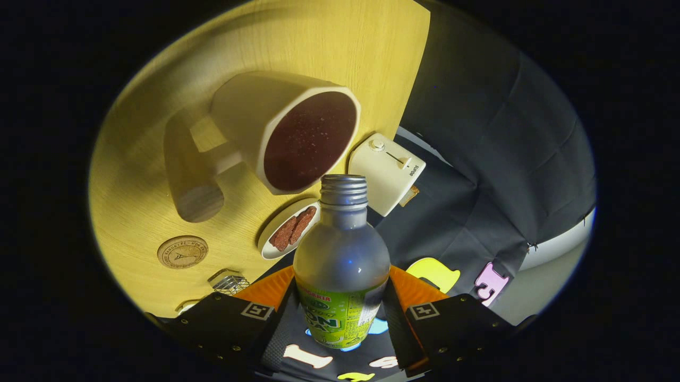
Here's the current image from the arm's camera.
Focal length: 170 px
Question: How far does the small dish at <284, 231> sit from the bottle at <341, 260>, in m? A rough figure will do.
Answer: ~0.27 m

Question: So which is further, the small dish at <284, 231> or the bottle at <341, 260>?
Answer: The small dish

Question: Say the depth of the point at <382, 225>. I need it in m. A rough figure will do.
Answer: ~0.67 m

Question: Say the depth of the white toaster at <387, 172>. I need it in m. A rough figure will do.
Answer: ~0.35 m

